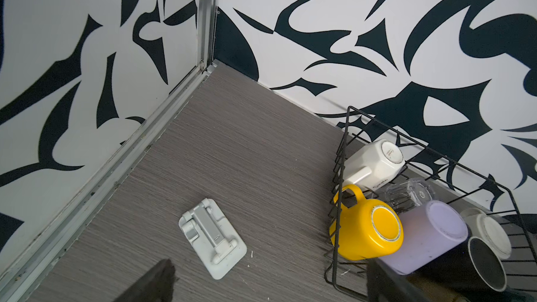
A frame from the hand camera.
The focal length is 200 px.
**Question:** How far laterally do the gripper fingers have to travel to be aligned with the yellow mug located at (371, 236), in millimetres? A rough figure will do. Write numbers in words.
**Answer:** right by one hundred fifty-six millimetres

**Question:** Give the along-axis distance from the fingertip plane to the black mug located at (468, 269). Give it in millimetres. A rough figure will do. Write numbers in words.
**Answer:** one hundred fifty millimetres

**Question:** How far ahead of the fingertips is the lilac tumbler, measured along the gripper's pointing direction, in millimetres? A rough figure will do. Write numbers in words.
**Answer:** one hundred fifty-two millimetres

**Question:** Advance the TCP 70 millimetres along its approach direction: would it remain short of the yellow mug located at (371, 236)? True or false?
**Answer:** true

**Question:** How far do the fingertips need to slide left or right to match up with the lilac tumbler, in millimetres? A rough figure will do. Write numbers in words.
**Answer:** right by two hundred forty-five millimetres

